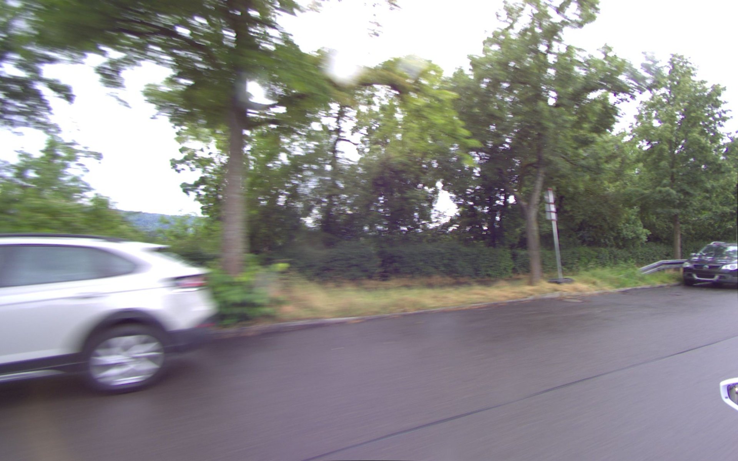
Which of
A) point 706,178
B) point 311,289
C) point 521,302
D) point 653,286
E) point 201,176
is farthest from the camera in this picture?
point 201,176

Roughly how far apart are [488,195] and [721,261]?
815 centimetres

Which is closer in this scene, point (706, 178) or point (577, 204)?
point (706, 178)

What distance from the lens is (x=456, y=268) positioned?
46.6 feet

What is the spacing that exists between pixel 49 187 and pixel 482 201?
629 inches

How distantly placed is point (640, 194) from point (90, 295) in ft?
60.0

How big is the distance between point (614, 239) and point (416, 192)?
14.7 metres

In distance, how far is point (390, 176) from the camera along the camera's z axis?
13896 mm

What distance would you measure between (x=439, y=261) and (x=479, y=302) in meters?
5.16

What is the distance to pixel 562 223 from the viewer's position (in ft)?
57.8

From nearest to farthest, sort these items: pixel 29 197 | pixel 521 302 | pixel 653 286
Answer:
pixel 521 302 → pixel 29 197 → pixel 653 286

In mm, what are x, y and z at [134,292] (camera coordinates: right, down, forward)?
(-2359, 567, 3767)

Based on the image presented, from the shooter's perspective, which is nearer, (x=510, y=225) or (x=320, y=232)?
(x=320, y=232)

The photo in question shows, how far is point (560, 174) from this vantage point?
12817 mm

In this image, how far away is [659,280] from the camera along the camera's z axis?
1328 centimetres

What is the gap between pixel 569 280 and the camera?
11385mm

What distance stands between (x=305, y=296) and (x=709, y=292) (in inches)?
451

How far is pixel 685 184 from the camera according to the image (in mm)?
14871

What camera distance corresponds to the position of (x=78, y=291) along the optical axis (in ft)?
11.6

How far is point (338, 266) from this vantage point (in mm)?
11841

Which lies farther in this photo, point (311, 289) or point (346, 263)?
point (346, 263)

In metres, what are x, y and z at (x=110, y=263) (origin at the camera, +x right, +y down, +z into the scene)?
(-2.72, 0.30, 3.94)

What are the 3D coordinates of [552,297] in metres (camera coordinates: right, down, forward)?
(4.75, 1.61, 9.93)
